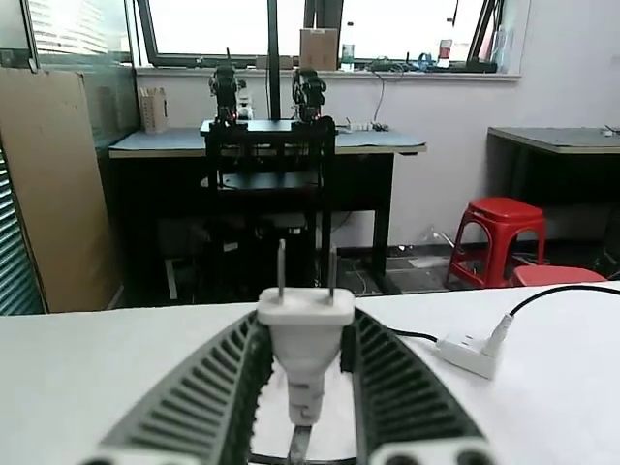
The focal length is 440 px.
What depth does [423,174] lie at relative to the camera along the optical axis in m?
2.175

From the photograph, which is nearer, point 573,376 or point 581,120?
point 573,376

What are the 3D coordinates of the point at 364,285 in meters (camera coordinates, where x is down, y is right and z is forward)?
(0.216, 0.233, 1.868)

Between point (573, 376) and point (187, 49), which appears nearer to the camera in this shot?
point (573, 376)

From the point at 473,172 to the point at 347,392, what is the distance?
2.049 metres

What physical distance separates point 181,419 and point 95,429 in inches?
12.24

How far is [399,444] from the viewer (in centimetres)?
7.9

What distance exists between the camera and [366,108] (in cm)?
202.3

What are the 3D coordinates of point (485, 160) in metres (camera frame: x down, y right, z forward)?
(-0.370, 0.871, 2.178)

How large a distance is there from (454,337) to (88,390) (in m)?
0.322

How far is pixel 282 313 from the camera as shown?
0.112 m

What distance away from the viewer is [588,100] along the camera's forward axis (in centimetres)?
209.8

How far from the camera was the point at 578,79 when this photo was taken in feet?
6.791

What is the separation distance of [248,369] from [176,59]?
2093 millimetres

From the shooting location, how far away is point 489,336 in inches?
15.68

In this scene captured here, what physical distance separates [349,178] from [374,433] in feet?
5.244

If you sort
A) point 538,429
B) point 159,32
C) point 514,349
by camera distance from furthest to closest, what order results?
1. point 159,32
2. point 514,349
3. point 538,429

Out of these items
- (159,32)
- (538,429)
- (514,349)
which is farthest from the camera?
(159,32)

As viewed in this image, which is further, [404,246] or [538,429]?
[404,246]

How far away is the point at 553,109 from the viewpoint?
2.109 meters

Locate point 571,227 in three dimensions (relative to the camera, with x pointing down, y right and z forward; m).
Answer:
(-0.039, 1.305, 2.199)

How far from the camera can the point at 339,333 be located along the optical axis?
0.115 metres

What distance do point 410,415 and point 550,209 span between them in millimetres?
2376
